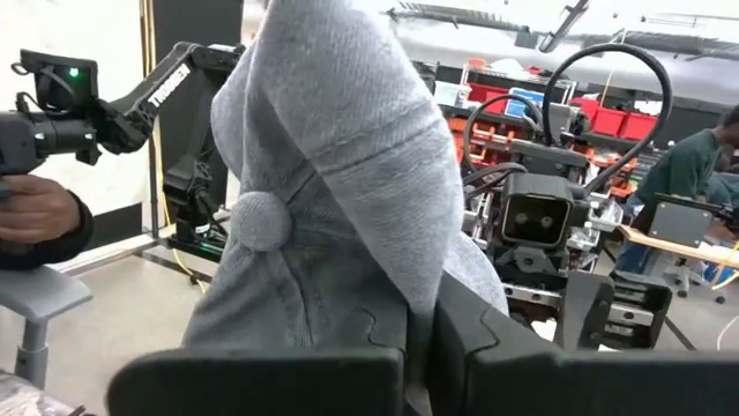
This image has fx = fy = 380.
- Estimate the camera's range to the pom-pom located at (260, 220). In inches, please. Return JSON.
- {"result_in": 3.7}
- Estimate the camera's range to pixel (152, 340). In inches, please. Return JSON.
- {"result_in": 70.8}
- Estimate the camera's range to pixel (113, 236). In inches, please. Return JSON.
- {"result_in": 99.5}
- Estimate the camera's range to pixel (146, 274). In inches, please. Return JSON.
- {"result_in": 92.1}
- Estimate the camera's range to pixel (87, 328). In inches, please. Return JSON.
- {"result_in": 70.5}
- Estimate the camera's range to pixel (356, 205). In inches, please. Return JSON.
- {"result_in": 3.2}
